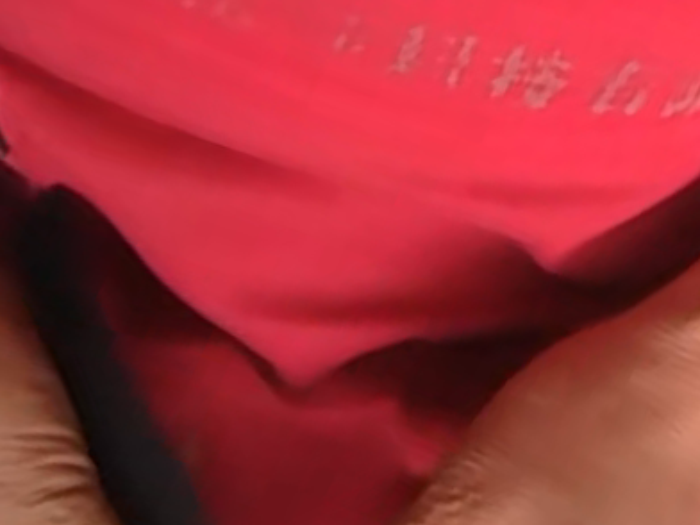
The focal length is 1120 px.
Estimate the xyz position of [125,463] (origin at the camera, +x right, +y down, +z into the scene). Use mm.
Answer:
(-53, 48, 274)

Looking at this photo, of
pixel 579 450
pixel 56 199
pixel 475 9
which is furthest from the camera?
pixel 56 199

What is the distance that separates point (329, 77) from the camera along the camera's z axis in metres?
0.244

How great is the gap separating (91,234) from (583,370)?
12.5 cm

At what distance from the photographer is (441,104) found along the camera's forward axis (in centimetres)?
24.5

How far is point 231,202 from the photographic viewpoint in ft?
0.899

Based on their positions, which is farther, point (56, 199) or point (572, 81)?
point (56, 199)

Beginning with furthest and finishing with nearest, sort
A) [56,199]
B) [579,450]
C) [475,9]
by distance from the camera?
[56,199] > [579,450] > [475,9]

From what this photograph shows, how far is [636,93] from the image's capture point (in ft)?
0.809

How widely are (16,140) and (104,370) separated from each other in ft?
0.190

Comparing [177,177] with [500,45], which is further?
[177,177]

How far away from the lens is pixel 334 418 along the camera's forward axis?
0.353m

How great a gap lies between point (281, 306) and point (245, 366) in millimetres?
64

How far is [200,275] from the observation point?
288mm

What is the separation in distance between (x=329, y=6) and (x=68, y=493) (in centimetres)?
12.1

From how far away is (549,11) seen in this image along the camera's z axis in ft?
0.756

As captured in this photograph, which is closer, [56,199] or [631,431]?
[631,431]

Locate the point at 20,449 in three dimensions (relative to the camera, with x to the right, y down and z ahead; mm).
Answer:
(-70, 40, 251)

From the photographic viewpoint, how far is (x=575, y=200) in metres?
0.269

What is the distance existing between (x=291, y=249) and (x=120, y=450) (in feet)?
0.206

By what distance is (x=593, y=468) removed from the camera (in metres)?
0.250

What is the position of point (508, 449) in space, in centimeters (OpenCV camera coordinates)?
(3.7, 4.3, 25.7)

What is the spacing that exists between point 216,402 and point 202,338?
21mm
